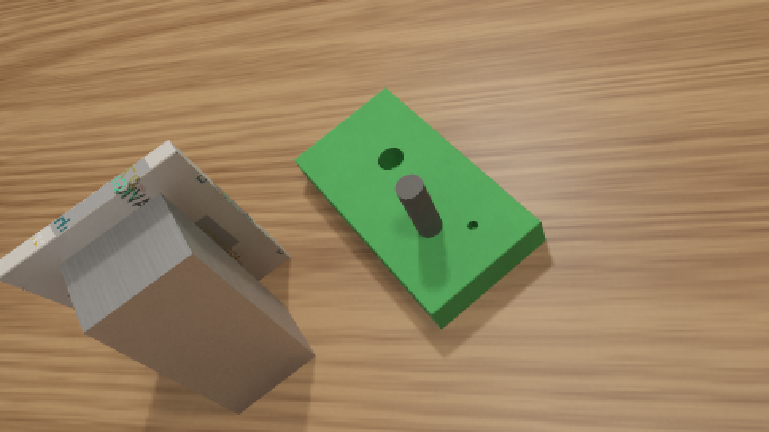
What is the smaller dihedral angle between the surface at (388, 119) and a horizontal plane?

0°.

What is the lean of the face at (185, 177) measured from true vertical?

12°.

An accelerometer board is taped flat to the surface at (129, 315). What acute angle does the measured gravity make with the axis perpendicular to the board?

90°.

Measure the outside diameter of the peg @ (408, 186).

1.5 cm.

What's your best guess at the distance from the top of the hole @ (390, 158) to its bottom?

1.8 cm.

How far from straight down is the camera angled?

36°.

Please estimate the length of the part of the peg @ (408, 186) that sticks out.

4.0 cm.

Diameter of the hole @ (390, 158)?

1.6 cm.

